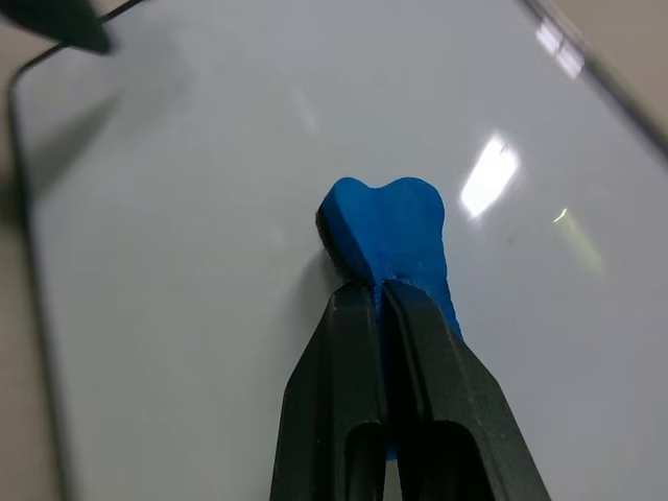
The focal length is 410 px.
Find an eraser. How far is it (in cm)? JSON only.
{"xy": [388, 234], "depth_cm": 10.9}
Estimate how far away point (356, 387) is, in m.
0.062
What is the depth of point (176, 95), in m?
0.164
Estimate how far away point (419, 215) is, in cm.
11.4
